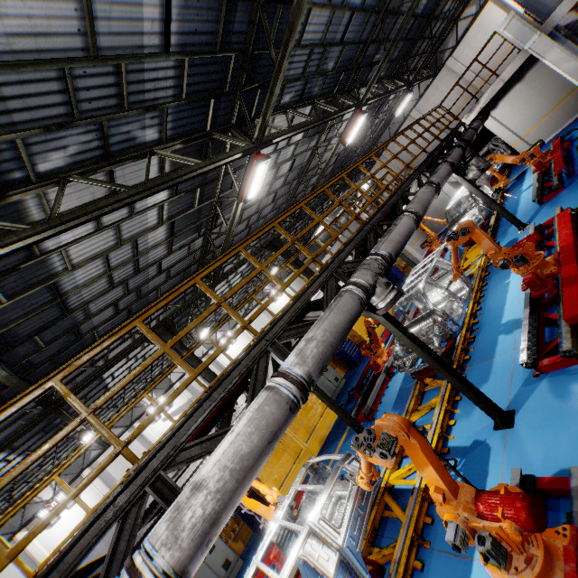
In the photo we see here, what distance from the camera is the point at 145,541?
2.38m

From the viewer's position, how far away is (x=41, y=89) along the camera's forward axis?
4422 millimetres

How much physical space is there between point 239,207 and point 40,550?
954 inches

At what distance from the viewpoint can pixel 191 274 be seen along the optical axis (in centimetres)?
1411

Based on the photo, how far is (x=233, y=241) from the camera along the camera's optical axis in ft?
50.7

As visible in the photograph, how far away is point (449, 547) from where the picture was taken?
432 cm

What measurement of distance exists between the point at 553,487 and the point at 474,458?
5.23 feet

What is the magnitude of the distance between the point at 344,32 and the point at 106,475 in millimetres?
28756

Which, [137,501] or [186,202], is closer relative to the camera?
[137,501]

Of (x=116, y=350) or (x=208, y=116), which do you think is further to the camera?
(x=116, y=350)

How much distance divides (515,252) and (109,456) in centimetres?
835

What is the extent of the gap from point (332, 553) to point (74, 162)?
7.97 m

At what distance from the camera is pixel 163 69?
573 cm

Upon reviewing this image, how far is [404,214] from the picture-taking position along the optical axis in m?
6.48

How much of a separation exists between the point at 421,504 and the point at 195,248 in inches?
444

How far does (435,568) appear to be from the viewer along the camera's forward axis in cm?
427

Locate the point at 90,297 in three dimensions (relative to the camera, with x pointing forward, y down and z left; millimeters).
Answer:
(9016, 268, 6184)

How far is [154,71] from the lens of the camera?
564 cm

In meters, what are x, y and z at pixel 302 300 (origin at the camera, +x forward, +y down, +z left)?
(4.78, 0.19, -0.23)

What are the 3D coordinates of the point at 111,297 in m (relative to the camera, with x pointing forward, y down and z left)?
(9.95, 0.30, 6.11)

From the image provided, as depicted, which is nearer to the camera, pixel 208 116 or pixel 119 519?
pixel 119 519

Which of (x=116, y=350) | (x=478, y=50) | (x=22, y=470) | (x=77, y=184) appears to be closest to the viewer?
(x=22, y=470)

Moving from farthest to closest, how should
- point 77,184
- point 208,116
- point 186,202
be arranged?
point 186,202, point 208,116, point 77,184
